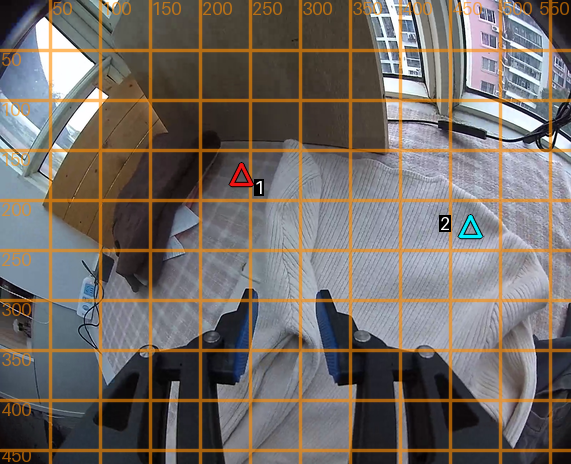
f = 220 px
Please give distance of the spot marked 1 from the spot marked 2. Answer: approximately 31.9 centimeters
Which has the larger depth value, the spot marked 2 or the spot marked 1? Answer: the spot marked 1
